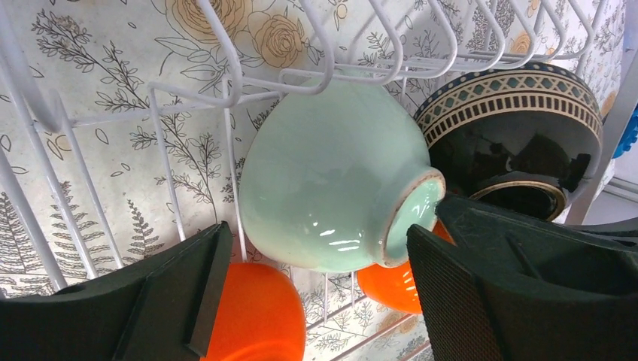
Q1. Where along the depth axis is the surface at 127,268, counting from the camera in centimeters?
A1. Close to 8.7 cm.

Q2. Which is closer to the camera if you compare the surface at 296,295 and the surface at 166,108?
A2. Looks like the surface at 166,108.

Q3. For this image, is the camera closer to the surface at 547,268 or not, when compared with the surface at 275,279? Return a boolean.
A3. true

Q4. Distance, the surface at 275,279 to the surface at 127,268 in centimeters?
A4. approx 11.8 cm

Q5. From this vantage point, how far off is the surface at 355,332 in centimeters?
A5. About 34.6 cm.

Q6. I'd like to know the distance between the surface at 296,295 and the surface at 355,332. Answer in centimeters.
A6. Estimated: 17.3 cm.

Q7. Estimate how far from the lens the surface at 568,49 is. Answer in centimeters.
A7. About 34.7 cm.

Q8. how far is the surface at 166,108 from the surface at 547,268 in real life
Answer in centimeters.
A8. About 19.9 cm.

